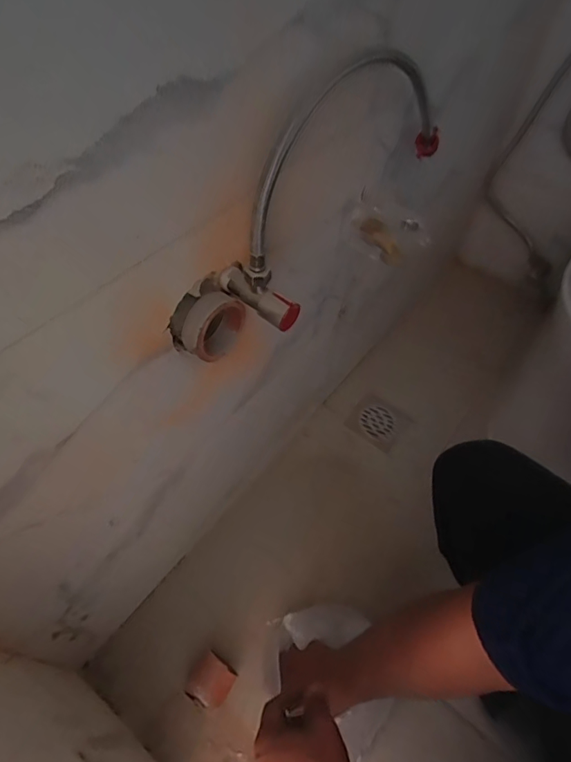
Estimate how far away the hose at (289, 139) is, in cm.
43.5
